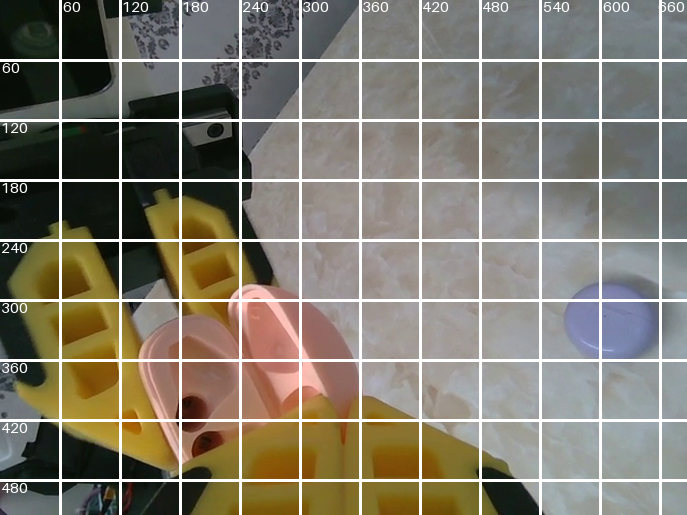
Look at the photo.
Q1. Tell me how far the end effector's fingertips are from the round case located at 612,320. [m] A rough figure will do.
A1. 0.22

